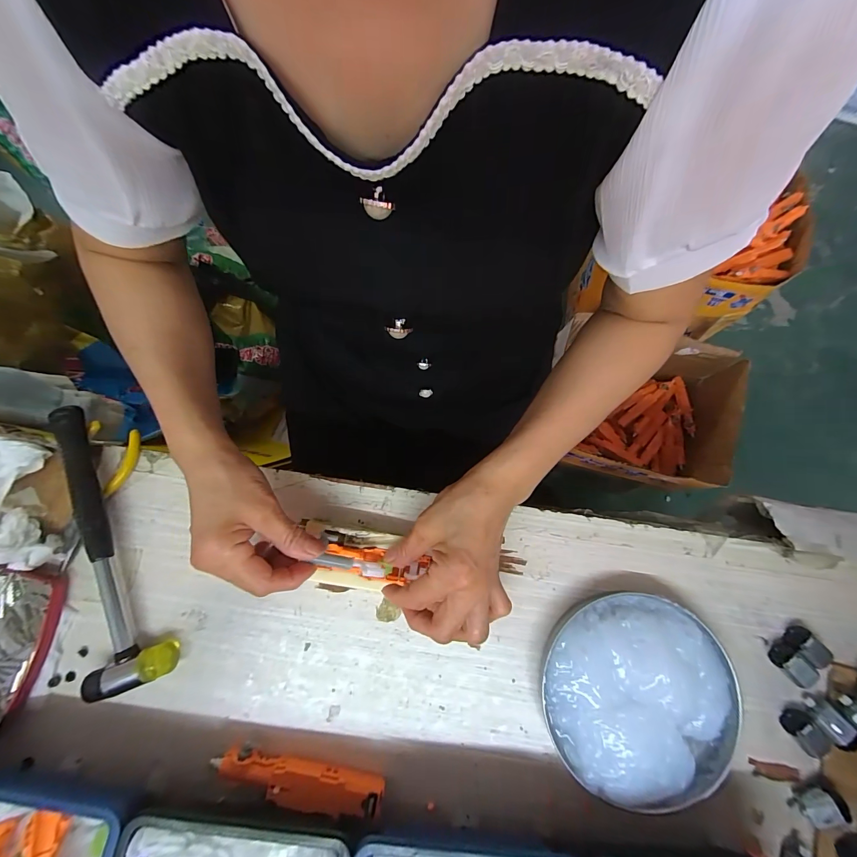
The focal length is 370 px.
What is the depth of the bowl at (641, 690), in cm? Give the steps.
Opposite edges: (641, 592), (641, 814)
Real span across the line of sight: about 16.7 cm
Span in the image = 814 - 592 = 222 px
Depth = focal length * real span / span in the image = 370 * 16.7 / 222 = 27.8 cm
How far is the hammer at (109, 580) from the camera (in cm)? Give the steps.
Opposite edges: (77, 406), (113, 697)
Real span across the line of sight: about 23.9 cm
Span in the image = sqrt((113 - 77)^2 + (697 - 406)^2) = 293 px
Depth = focal length * real span / span in the image = 370 * 23.9 / 293 = 30.2 cm
